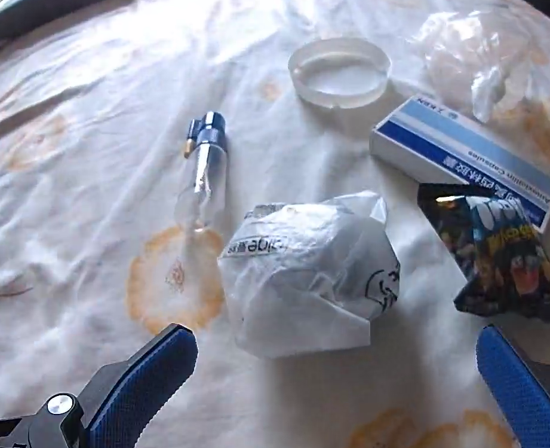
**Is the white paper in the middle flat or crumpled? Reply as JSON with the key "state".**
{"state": "crumpled"}

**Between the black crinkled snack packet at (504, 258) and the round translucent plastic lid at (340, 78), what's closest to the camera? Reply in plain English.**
The black crinkled snack packet is in front.

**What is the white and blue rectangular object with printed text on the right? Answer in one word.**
Box

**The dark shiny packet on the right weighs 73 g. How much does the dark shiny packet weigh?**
73 g

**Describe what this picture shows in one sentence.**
Two blue-padded gripper fingers reach toward a crumpled white paper bundle on a pale floral cloth, with a white and blue medicine box, a dark shiny packet, a white ring, clear plastic and a clear tube with a blue top around it.

